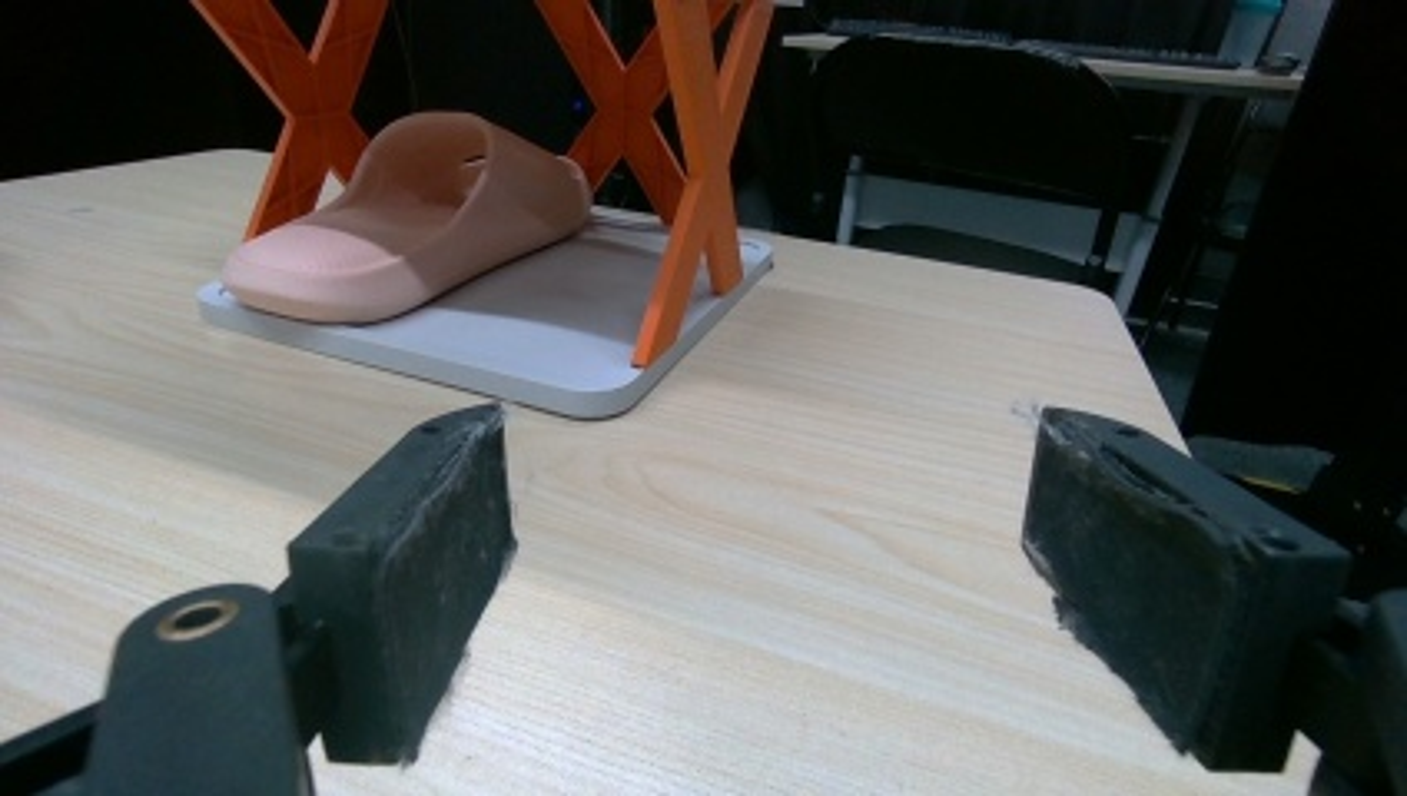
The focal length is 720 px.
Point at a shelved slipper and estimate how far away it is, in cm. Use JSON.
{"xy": [370, 273], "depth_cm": 33.2}
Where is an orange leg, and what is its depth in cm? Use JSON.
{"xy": [310, 84], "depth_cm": 38.1}
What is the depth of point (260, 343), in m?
0.34
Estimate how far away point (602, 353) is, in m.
0.32
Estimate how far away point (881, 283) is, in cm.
47.4
